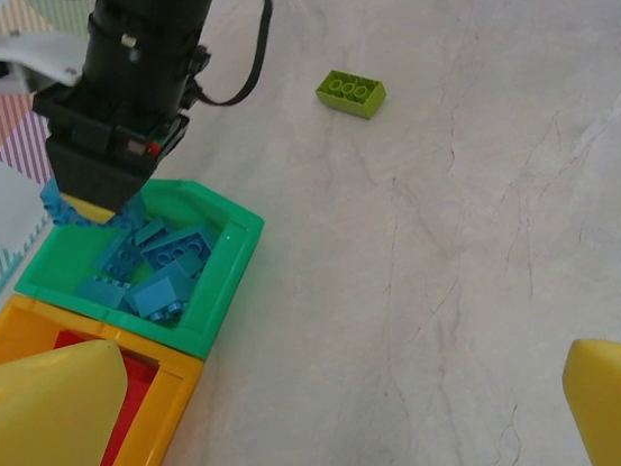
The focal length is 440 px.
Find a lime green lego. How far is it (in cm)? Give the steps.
Position in the image: (345, 92)
Opposite edges: (346, 111), (356, 75)
Span in pixels = sqrt((356 - 346)^2 + (111 - 75)^2) = 37 px
Actual span: about 3.8 cm
Distance = focal length * actual span / span in pixels = 440 * 3.8 / 37 = 45.2 cm
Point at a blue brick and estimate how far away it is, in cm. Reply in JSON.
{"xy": [198, 240], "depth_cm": 39.1}
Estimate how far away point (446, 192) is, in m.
0.357
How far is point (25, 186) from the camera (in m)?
0.547
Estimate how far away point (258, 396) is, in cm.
32.7
